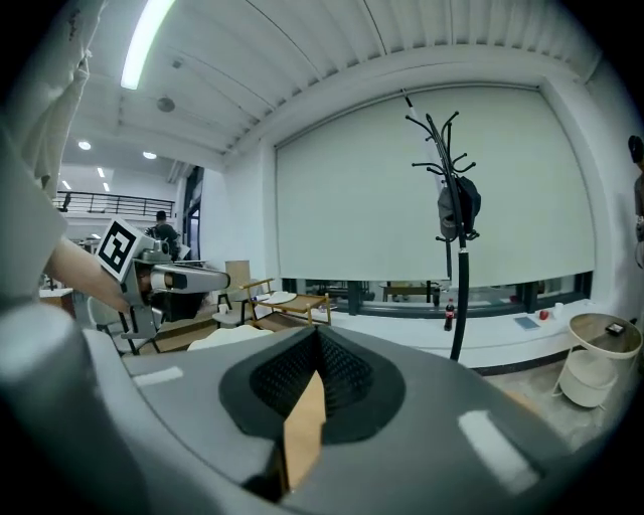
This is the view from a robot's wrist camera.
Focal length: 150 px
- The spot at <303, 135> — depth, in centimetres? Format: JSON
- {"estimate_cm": 163}
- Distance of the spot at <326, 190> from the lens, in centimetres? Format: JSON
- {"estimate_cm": 148}
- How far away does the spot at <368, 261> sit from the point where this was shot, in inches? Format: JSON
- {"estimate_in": 50}
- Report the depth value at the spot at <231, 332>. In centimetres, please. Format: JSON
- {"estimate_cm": 109}
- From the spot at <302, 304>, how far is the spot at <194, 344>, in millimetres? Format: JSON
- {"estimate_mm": 975}
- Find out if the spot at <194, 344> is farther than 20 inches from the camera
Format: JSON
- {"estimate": true}
